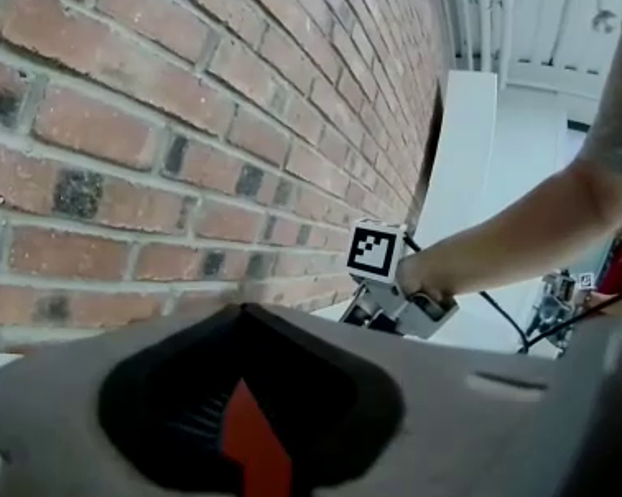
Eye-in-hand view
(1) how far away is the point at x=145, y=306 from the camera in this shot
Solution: 24.5 cm
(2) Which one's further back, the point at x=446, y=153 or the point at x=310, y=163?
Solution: The point at x=446, y=153
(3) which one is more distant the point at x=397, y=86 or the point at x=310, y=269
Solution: The point at x=397, y=86
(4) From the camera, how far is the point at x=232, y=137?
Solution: 25.2 cm
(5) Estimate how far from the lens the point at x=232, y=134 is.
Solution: 25.1 cm
